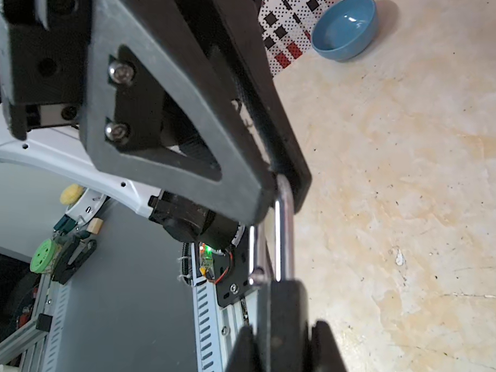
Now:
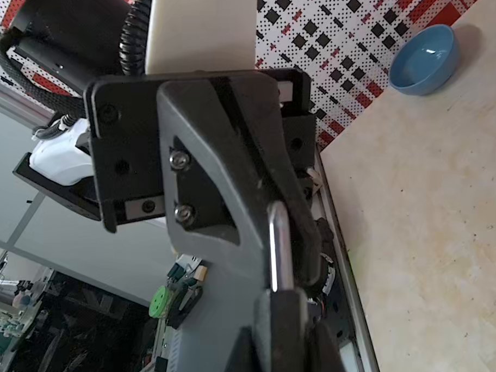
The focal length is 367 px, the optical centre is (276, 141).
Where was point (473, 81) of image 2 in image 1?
[387, 53]
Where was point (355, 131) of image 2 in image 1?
hidden
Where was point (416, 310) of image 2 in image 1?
[320, 259]
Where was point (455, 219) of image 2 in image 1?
[360, 178]
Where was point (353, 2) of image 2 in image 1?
out of view
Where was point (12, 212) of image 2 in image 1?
out of view
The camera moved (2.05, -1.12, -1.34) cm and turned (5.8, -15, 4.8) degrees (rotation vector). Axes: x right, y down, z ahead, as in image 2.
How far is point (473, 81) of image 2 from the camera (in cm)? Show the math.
In image 1: (387, 53)
Lens distortion: small, but non-square pixels can throw off triangulation
Depth ≈ 52.8 cm
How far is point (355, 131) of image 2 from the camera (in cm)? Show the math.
In image 1: hidden, so can't triangulate
Depth ≈ 69.6 cm
